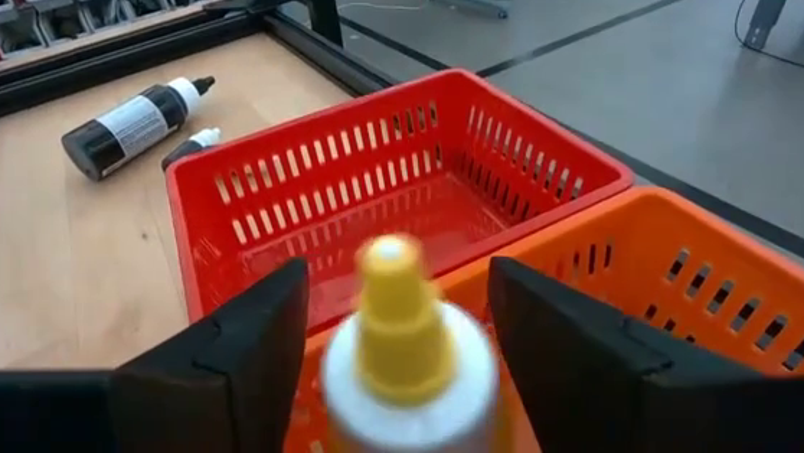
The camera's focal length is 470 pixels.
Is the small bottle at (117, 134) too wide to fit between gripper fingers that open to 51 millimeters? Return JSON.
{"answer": false}
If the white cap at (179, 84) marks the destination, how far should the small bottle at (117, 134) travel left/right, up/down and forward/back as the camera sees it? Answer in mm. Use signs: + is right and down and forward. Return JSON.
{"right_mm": 26, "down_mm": -42, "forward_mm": 40}
